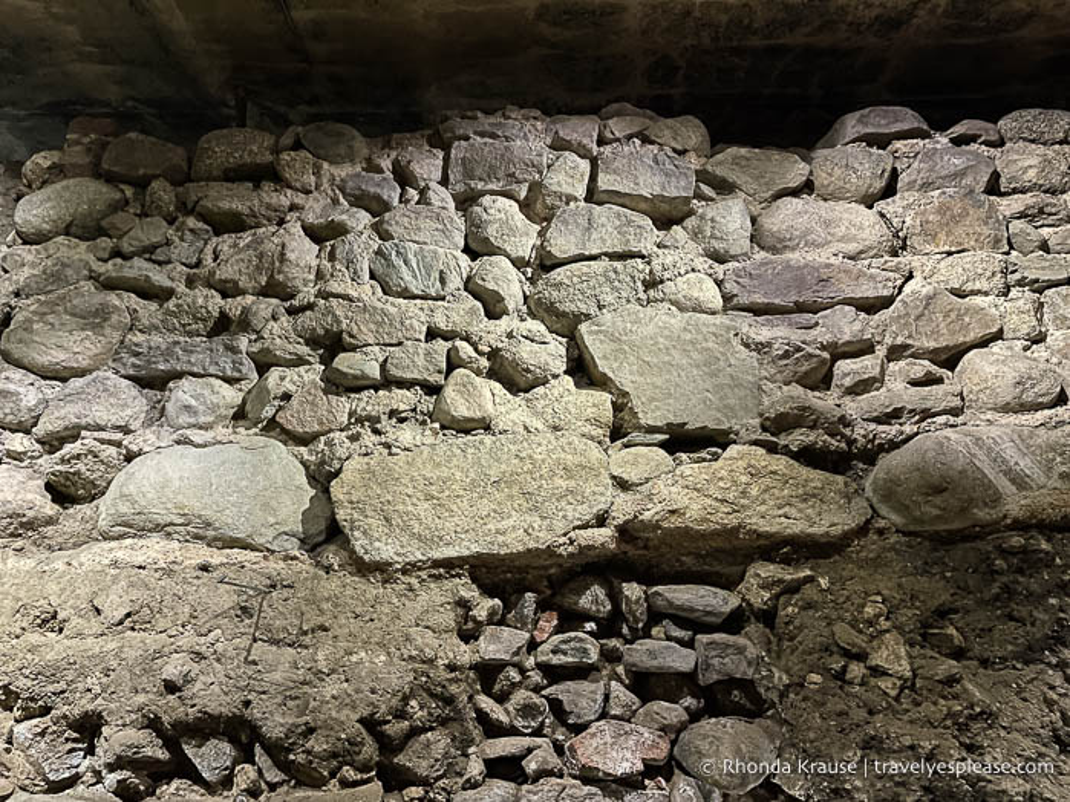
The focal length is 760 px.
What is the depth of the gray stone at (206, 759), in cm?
102.6
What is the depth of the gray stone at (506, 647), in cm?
114.1
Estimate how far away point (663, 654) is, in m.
1.14
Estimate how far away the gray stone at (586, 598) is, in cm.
119.9
